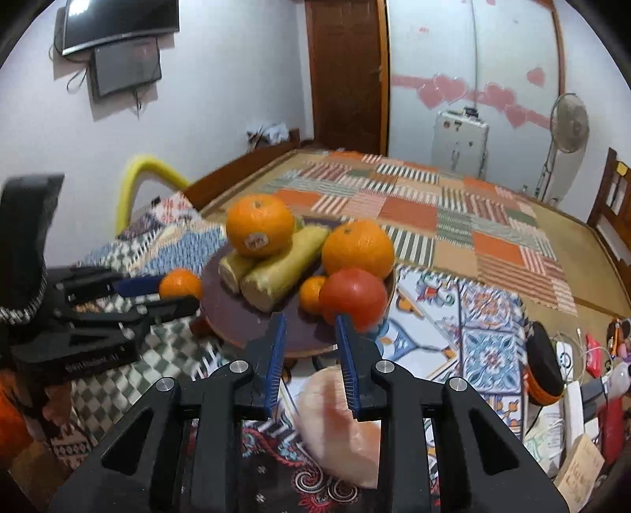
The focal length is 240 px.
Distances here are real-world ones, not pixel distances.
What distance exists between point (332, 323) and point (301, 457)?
10.0 cm

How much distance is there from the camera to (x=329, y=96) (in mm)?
2241

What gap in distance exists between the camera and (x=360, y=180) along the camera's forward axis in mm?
924

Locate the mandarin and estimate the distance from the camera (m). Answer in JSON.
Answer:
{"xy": [180, 284], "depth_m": 0.166}

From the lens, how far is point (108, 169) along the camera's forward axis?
0.843 meters

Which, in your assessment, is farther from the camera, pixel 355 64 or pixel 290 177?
pixel 355 64

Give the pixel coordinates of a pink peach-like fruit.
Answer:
(339, 426)

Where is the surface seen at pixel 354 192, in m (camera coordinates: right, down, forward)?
(0.166, -0.248, 0.837)

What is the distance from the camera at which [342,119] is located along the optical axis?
92.95 inches

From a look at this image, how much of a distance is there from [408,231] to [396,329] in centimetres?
50.3

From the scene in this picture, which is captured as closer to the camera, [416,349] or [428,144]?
[416,349]

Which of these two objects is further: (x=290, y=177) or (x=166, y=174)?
(x=166, y=174)

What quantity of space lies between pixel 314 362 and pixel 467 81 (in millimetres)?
2095

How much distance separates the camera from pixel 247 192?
898 millimetres

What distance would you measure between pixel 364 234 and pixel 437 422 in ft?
0.525

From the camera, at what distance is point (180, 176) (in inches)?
50.06

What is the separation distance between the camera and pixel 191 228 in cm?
37.1

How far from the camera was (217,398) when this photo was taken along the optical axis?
0.061m

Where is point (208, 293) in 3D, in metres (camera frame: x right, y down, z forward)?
(-0.098, 0.030, 0.225)
